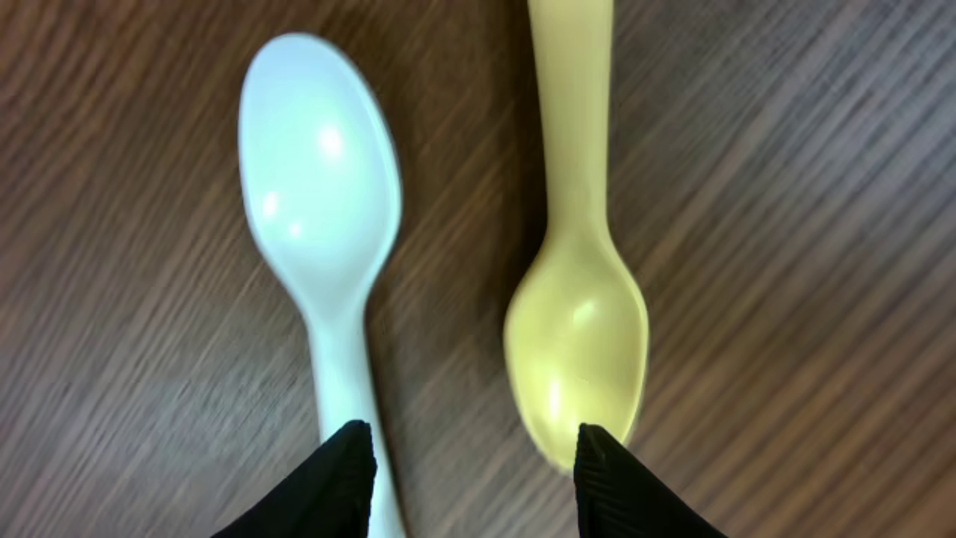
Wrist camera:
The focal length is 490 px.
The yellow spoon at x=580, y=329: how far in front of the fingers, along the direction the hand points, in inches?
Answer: 0.8 inches
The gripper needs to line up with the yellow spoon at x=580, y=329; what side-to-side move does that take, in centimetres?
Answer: 2.4 centimetres to the right
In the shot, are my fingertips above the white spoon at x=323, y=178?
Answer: No
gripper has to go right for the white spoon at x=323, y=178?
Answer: No
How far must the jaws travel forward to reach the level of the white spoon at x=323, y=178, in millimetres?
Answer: 25 millimetres
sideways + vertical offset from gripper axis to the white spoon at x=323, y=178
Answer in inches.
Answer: 1.2 inches to the left, then 1.8 inches up
